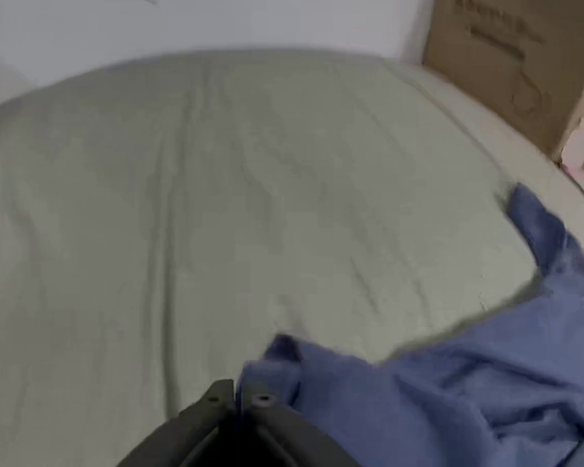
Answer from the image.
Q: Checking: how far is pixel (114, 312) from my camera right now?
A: 16.9 cm.
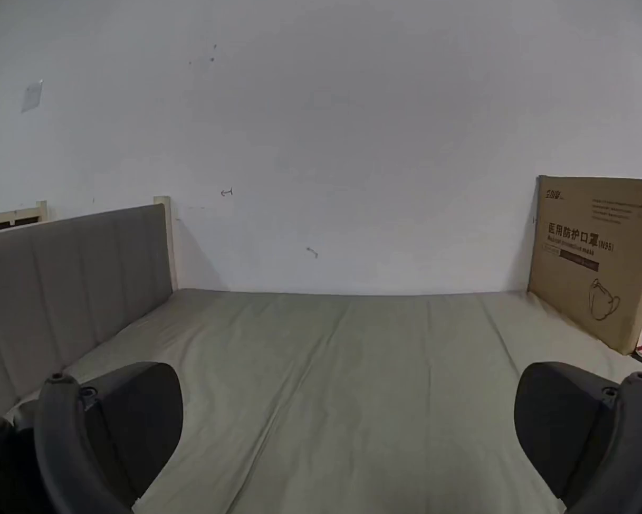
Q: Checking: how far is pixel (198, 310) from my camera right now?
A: 98.3 cm.
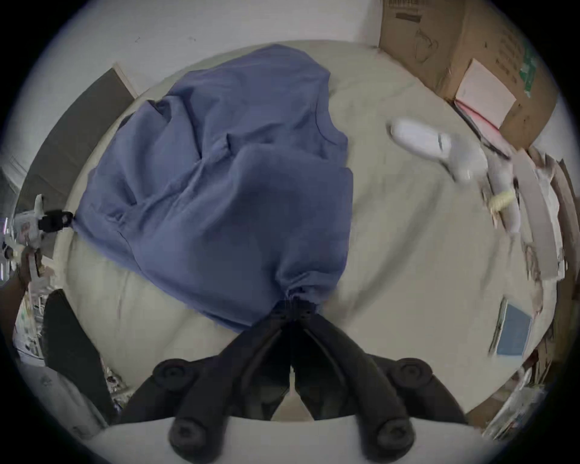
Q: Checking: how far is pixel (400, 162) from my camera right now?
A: 14.4 cm.
